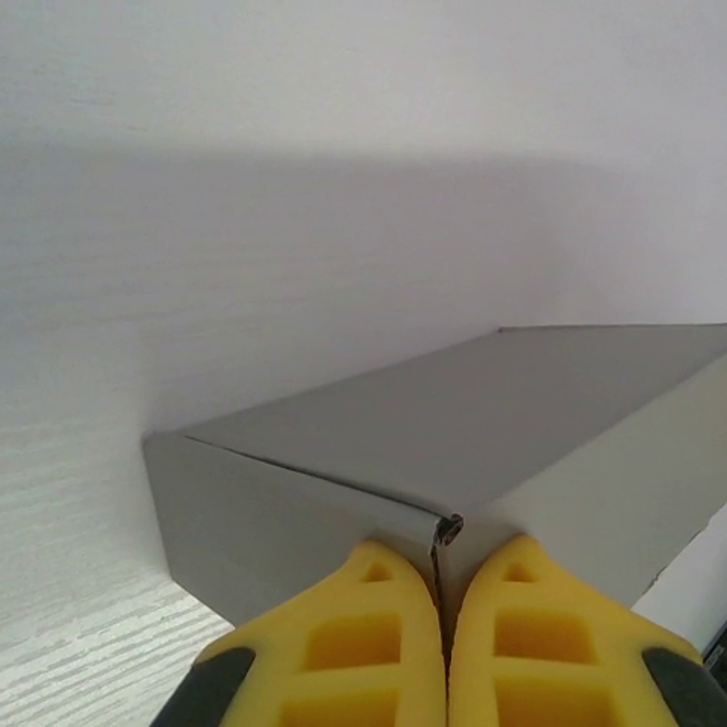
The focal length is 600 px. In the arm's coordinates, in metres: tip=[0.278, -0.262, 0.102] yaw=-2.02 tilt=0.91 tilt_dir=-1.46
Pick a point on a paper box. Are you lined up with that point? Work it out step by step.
Paper box: at (549, 409)
Where the gripper would land if lowered vertically: (184, 492)
Error right in the picture ≈ 0.040 m
Error up in the picture ≈ 0.024 m
Picture right, in the arm's axes = (cos(yaw), sin(yaw)) = (cos(-2.02), sin(-2.02)) = (-0.434, -0.901)
Picture up, in the arm's axes = (-sin(yaw), cos(yaw)) = (0.901, -0.434)
Move = error right × picture right + error up × picture up = 0.040 × (-0.434, -0.901) + 0.024 × (0.901, -0.434) = (0.004, -0.046) m
Target = tip + move = (0.278, -0.262) + (0.004, -0.046) = (0.282, -0.308) m
Distance to move = √(0.004² + (-0.046)²) = 0.046 m
Lined up (within 0.02 m)? 0.046 ≥ 0.02, so no
